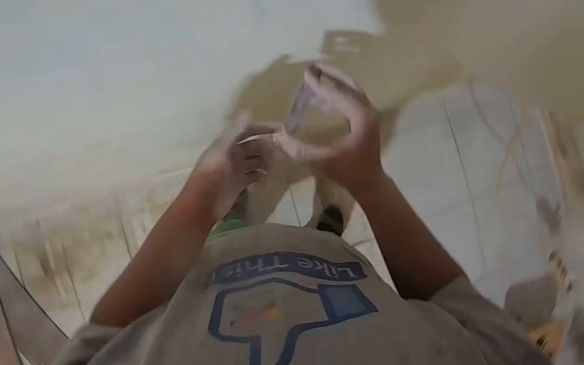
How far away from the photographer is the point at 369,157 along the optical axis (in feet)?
1.24

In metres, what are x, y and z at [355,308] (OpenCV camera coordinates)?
(0.059, 0.117, 0.300)

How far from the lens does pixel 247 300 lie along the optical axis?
1.032ft

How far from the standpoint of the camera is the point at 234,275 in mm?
367

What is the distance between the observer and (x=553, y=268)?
3.425 feet

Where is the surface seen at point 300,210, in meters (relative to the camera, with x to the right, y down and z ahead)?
(0.034, 0.115, 1.439)

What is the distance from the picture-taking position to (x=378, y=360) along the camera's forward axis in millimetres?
226

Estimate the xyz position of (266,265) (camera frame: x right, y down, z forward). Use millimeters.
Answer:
(-27, 93, 376)

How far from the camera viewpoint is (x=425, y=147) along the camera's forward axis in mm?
1518

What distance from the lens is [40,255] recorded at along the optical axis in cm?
137.5

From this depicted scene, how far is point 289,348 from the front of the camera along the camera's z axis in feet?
0.81

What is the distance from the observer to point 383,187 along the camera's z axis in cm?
38.7
